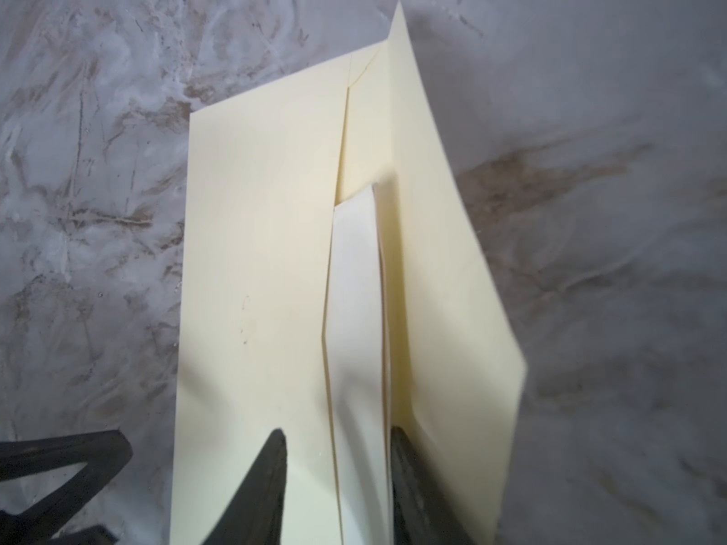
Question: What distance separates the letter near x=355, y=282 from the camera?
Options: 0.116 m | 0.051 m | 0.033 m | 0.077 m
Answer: 0.116 m

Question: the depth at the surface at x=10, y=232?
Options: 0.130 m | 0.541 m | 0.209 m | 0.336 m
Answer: 0.209 m

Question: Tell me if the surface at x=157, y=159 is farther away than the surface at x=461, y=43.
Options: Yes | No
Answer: Yes

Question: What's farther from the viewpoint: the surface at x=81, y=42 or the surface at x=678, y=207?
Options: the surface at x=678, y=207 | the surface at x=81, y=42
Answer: the surface at x=81, y=42

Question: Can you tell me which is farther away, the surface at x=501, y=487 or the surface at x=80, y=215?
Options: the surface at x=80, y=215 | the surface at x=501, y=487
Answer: the surface at x=80, y=215

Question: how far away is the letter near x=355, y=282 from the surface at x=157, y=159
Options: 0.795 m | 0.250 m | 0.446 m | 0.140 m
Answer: 0.140 m

